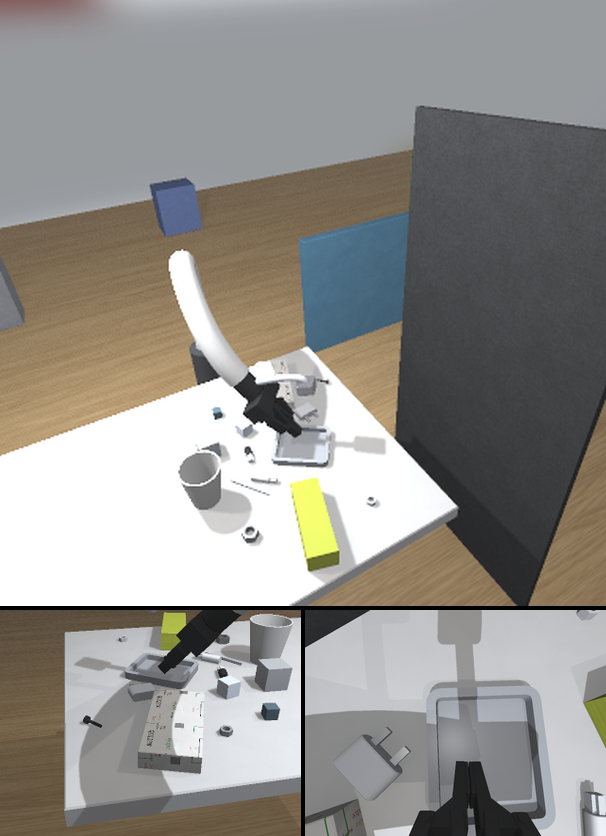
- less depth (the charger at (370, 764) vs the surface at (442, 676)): The charger at (370, 764)
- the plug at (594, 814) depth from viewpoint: 110 mm
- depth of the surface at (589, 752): 128 mm
